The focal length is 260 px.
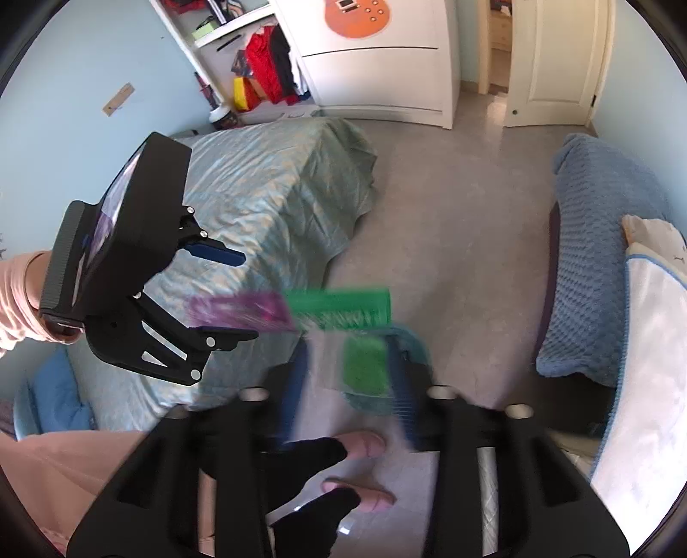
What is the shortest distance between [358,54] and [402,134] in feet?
1.655

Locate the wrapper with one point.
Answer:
(301, 311)

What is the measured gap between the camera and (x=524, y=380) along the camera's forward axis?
2.321 ft

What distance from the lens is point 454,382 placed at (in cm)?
77.8

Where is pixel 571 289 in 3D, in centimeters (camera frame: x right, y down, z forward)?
(57.2, 2.2, 50.0)

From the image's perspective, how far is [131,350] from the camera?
0.357 feet

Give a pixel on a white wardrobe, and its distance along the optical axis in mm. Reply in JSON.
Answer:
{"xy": [387, 65], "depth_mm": 977}

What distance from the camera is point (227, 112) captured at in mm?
1521

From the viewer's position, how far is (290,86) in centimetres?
135.2

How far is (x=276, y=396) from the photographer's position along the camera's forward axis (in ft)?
0.278

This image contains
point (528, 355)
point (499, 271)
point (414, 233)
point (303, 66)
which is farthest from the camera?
point (303, 66)

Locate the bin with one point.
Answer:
(412, 344)

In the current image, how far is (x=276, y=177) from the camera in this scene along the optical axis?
0.695m

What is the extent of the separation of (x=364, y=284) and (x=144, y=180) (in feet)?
3.003

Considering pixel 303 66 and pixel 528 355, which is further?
pixel 303 66

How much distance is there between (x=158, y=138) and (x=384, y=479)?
3.224 ft

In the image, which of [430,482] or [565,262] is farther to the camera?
[430,482]

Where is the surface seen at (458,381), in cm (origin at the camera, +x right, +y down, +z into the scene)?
(36.3, 32.9, 77.6)

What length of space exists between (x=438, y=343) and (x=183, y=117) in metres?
2.068

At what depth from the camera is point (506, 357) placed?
2.487ft
